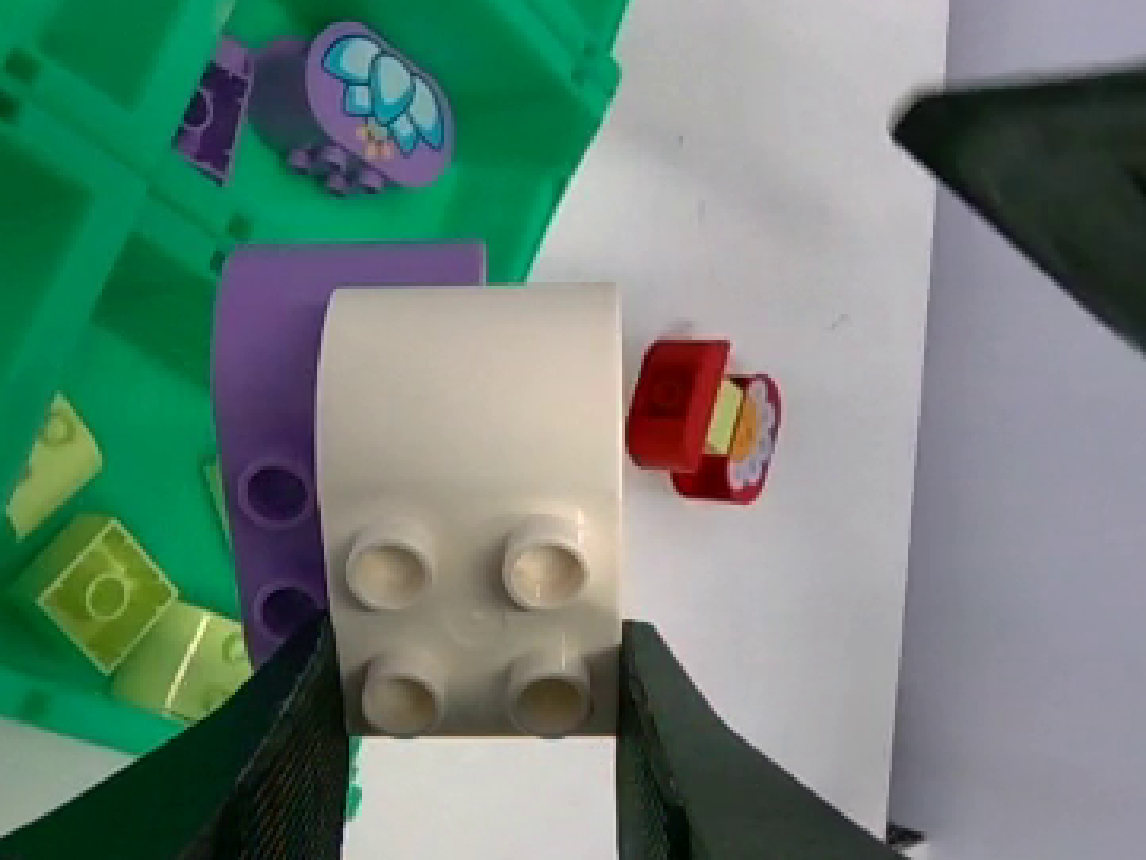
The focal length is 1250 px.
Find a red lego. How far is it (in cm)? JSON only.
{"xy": [677, 385], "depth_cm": 54.9}
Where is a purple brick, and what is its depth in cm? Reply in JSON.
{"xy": [274, 290], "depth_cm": 14.0}
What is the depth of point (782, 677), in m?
0.69
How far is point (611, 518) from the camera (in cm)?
12.6
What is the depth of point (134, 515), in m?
0.37
